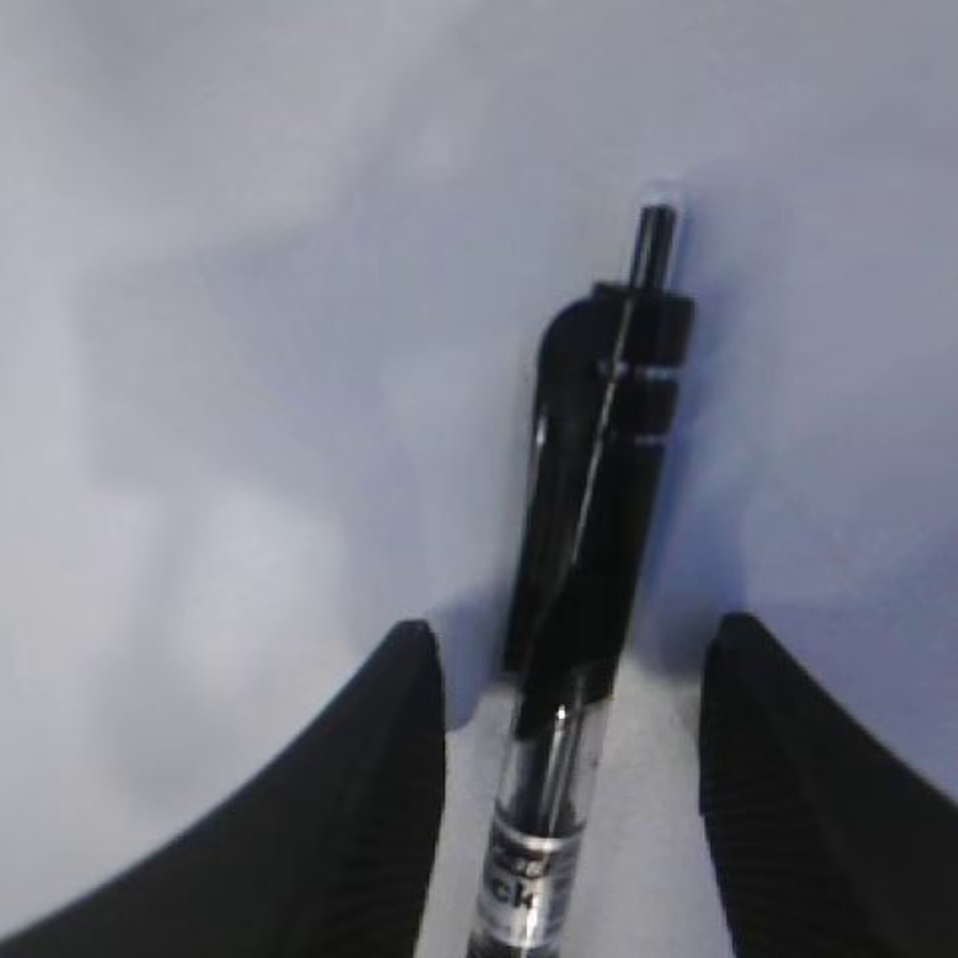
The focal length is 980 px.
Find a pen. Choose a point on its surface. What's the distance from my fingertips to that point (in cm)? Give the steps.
Where the fingertips would meet: pixel (565, 646), depth ≈ 12.1 cm
Pen: pixel (591, 519), depth ≈ 11.0 cm
Ahead = object depth - fingertip depth = 11.0 - 12.1 = -1.1 cm
Right of the fingertips ≈ 0.3 cm
Down from the fingertips ≈ -1.7 cm
Total distance = √(ahead² + right² + down²) = √((-1.1)² + 0.3² + (-1.7)²) = 2.0 cm
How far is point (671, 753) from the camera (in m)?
0.126
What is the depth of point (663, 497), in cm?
11.8
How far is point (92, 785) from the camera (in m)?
0.137
